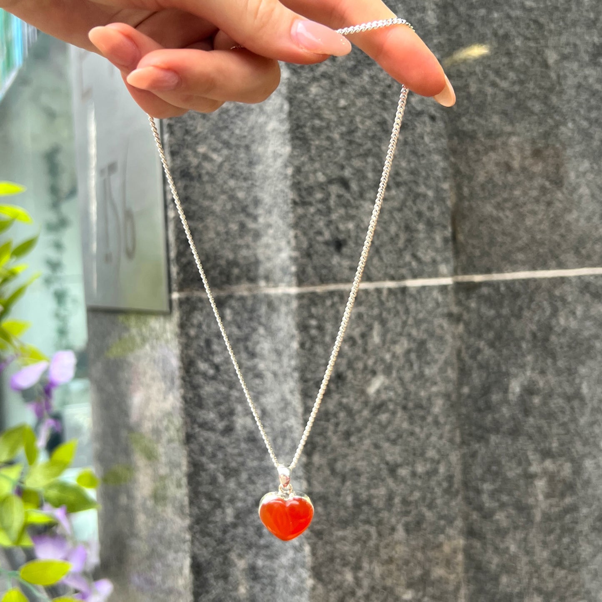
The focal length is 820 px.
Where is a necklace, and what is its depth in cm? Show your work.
Position in the image: (289, 501)
Endpoints: (271, 530), (343, 28)
Span in the image = sqrt((343 - 271)^2 + (530 - 28)^2) = 507 px
Real span: about 16.5 cm
Depth = focal length * real span / span in the image = 820 * 16.5 / 507 = 26.7 cm
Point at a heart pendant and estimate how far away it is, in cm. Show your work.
Position in the image: (286, 509)
Endpoints: (281, 464), (289, 540)
Span in the image = sqrt((289 - 281)^2 + (540 - 464)^2) = 76 px
Real span: about 2.5 cm
Depth = focal length * real span / span in the image = 820 * 2.5 / 76 = 27.0 cm
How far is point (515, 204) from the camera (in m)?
0.349
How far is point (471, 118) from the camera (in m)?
0.343
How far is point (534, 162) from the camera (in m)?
0.351
